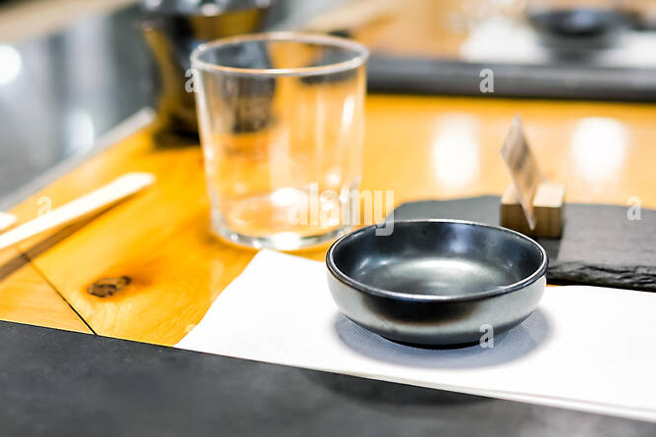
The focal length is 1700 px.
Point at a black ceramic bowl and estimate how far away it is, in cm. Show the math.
Location: (437, 281)
Edges: (329, 278), (544, 281)
Span in pixels = √((544 - 329)² + (281 - 278)²) = 215 px
Real span ≈ 8.5 cm
Distance from the camera = focal length × real span / span in pixels = 1700 × 8.5 / 215 = 67.2 cm
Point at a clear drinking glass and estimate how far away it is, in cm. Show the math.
Location: (282, 136)
Edges: (277, 33), (285, 248)
Span in pixels = √((285 - 277)² + (248 - 33)²) = 215 px
Real span ≈ 9.8 cm
Distance from the camera = focal length × real span / span in pixels = 1700 × 9.8 / 215 = 77.5 cm
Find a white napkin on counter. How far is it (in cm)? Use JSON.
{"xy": [515, 366], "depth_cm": 62.8}
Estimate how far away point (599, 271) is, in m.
0.707
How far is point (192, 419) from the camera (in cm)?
58.7
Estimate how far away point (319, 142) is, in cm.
77.6
